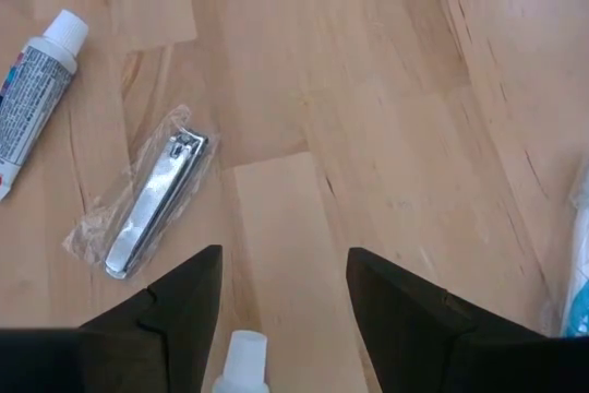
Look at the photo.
If this photo were rotated a quarter turn clockwise, which part would the bagged silvery nail clipper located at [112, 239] end up in, top or bottom?
[1] top
[2] bottom
Answer:
1
Which side edge, right or left, could the bagged silvery nail clipper reach only after the longer sideways trip?
[1] right
[2] left
Answer:
1
